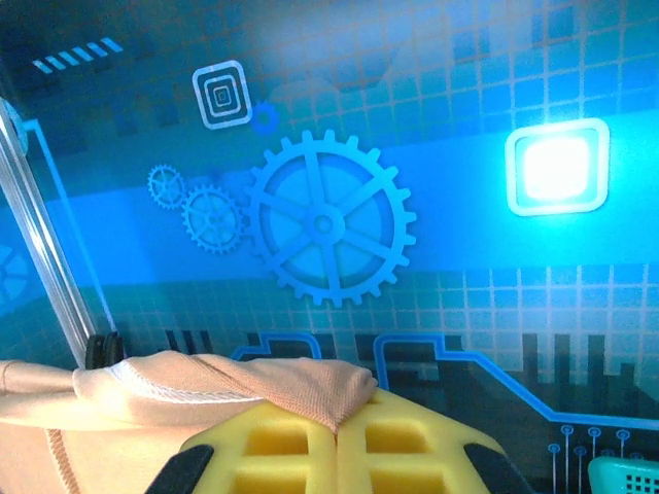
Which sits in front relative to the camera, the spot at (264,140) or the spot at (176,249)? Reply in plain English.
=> The spot at (264,140) is closer.
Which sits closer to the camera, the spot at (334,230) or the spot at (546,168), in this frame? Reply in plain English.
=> The spot at (546,168) sits closer.
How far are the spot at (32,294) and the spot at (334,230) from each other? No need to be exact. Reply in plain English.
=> I get 644 millimeters.
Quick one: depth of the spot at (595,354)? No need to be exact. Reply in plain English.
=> I'd say 570 millimeters.
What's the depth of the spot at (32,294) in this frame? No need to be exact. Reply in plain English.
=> 807 millimeters or so.
